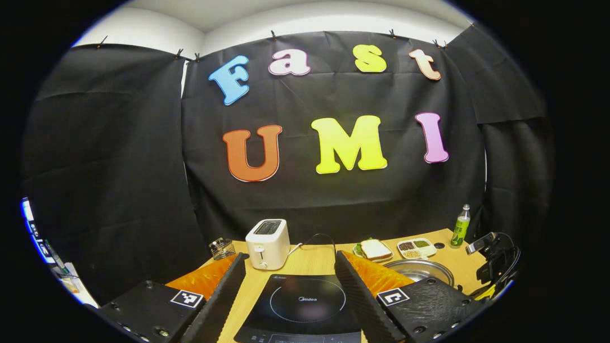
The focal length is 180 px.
pixel (251,205) observed depth (millimetres)	848
measured distance pixel (188,161) to pixel (251,205) (millimetres)	460
depth reading for pixel (317,221) (millimetres)	830
distance camera to pixel (297,74) (millimetres)	836
